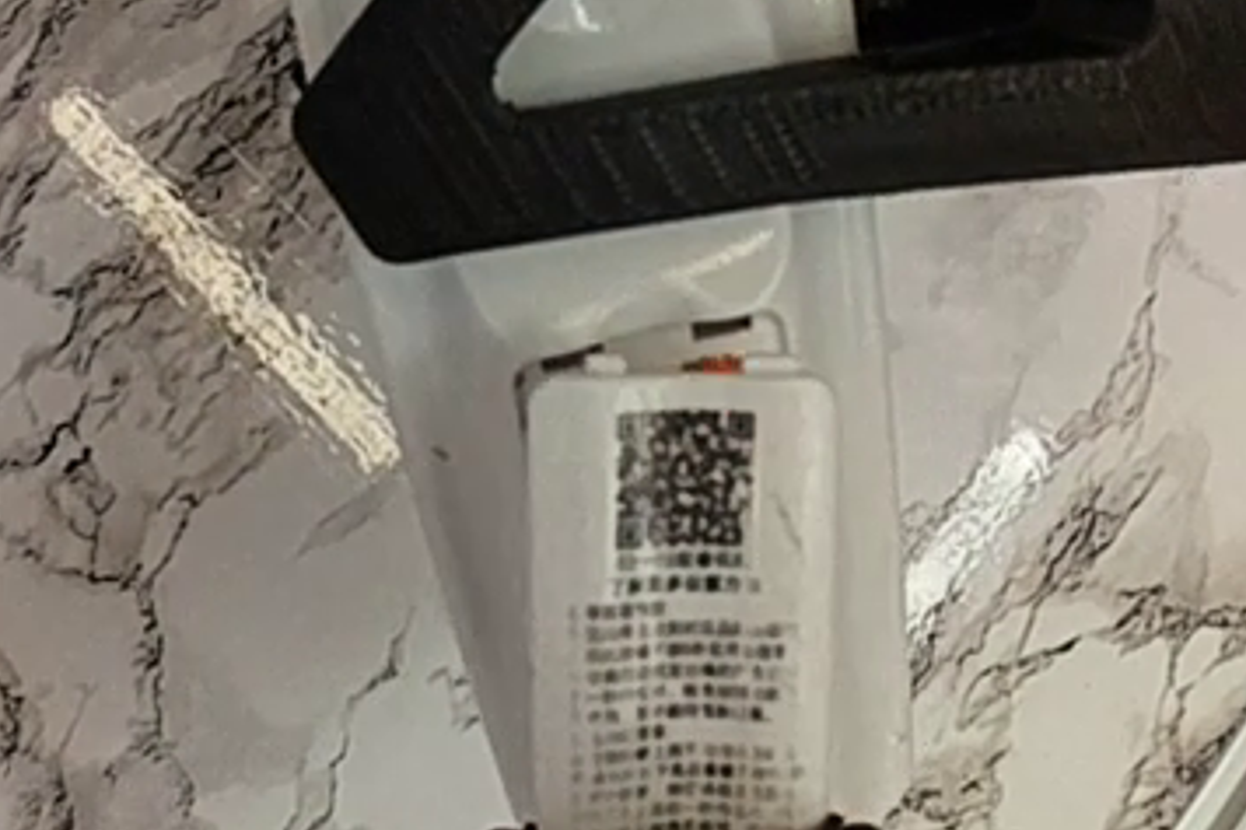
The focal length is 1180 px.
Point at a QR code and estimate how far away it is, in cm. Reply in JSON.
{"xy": [684, 460], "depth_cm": 8.5}
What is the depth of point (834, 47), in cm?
9.9
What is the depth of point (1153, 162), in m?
0.086
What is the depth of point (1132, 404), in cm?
25.8
